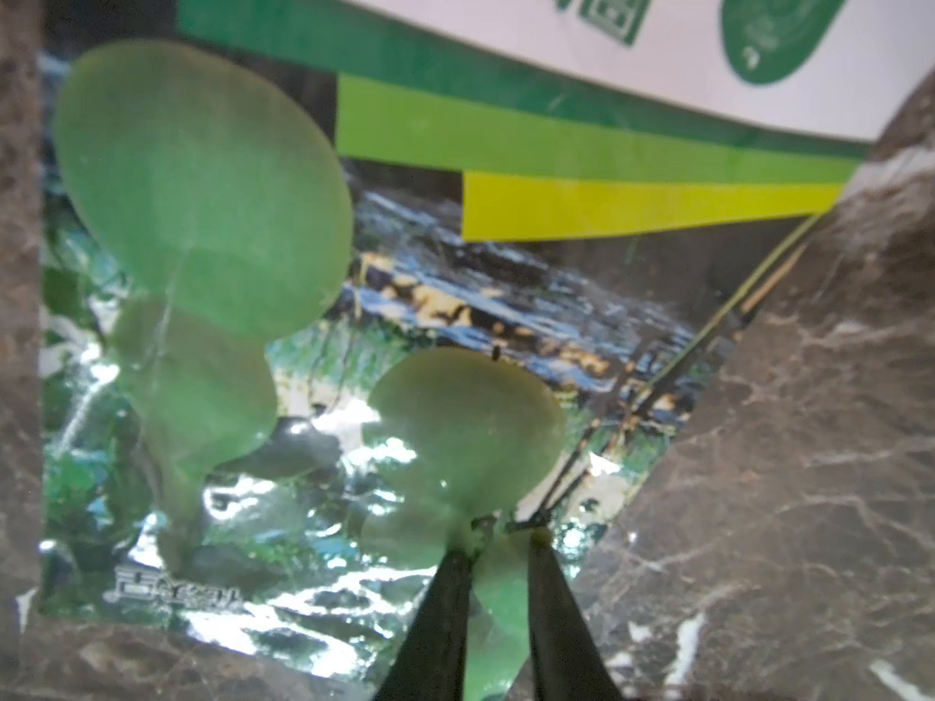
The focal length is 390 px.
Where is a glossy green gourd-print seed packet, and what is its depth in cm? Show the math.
Location: (329, 385)
Edges: (42, 287), (634, 492)
Size in pixels = √((634 − 42)² + (492 − 287)²) = 626 px
Actual size ≈ 12.0 cm
Depth = focal length × actual size / size in pixels = 390 × 12.0 / 626 = 7.5 cm
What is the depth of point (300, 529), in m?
0.09
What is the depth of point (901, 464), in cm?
8.7
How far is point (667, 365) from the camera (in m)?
0.08
